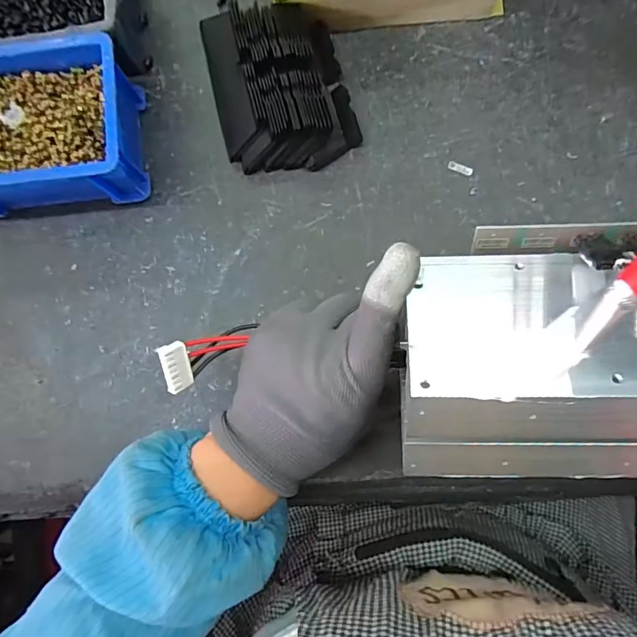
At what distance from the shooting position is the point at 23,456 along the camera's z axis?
347 millimetres

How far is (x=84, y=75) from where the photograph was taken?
0.36m

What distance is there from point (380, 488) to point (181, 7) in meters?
0.41

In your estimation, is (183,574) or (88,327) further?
(88,327)

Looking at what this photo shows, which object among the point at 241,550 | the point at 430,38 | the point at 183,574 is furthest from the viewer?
the point at 430,38

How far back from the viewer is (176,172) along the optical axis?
1.232 feet

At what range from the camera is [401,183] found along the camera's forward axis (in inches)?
13.93

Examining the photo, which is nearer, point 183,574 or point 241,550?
point 183,574

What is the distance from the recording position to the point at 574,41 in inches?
14.15

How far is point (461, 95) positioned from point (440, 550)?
1.173ft

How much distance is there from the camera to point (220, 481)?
25.9 centimetres

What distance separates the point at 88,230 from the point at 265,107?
165 mm

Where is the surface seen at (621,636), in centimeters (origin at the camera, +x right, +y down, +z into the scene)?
(14.9, 15.6, 20.8)

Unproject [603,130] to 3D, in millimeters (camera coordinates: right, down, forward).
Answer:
(213, -138, 343)

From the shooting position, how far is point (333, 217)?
1.169 ft

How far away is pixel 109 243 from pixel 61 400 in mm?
123

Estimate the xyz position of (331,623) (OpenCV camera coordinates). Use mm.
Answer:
(7, 157, 227)

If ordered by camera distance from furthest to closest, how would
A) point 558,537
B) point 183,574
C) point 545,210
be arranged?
1. point 558,537
2. point 545,210
3. point 183,574

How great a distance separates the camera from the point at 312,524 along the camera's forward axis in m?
0.45

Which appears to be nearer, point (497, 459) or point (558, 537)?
point (497, 459)

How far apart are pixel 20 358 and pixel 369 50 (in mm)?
357

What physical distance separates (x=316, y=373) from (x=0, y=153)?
0.976 feet

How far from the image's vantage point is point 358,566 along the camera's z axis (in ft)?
1.17
